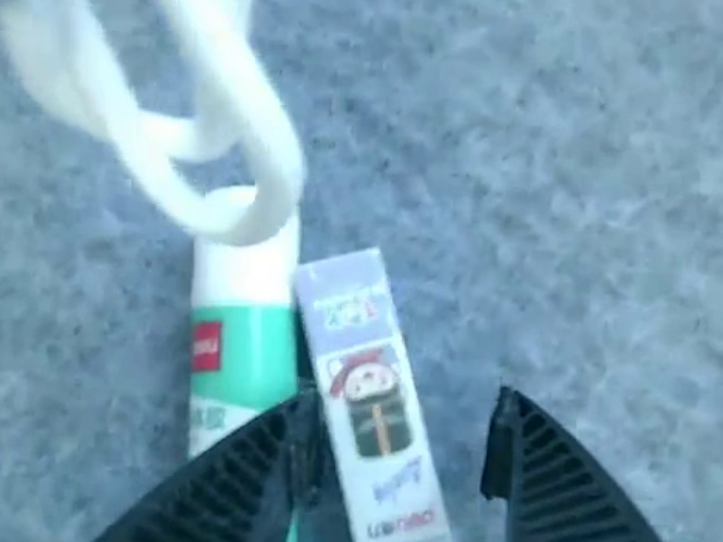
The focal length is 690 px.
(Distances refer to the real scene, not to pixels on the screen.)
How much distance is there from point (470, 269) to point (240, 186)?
5.1 cm

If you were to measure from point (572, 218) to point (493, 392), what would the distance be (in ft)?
0.128

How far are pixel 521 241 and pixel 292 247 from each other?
4.7 cm

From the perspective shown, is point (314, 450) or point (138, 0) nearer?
point (314, 450)

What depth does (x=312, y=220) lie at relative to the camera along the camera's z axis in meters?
0.147

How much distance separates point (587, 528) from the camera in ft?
0.302

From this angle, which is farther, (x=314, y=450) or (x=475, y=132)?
(x=475, y=132)

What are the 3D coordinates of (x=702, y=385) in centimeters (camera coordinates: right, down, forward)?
(6.7, 2.2, 13.5)

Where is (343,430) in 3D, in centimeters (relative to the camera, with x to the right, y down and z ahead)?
(-0.3, 2.9, 12.8)

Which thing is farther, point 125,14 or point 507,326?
point 125,14

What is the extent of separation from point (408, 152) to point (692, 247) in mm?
61

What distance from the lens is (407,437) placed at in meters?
0.126

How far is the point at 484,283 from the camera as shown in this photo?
0.141 metres

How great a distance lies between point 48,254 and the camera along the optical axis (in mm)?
151

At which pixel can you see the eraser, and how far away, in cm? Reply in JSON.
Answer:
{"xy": [379, 479], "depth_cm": 12.5}

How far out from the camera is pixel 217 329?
13.6 cm

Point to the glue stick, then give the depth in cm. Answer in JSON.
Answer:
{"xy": [240, 326], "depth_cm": 13.5}

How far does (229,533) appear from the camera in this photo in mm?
92

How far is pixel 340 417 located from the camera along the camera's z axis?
12.8 cm
